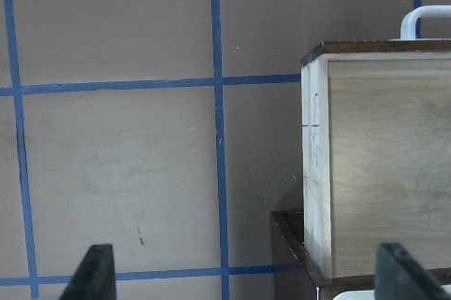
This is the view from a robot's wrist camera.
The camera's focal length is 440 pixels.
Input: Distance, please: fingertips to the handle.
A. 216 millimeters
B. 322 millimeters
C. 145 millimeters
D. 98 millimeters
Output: B
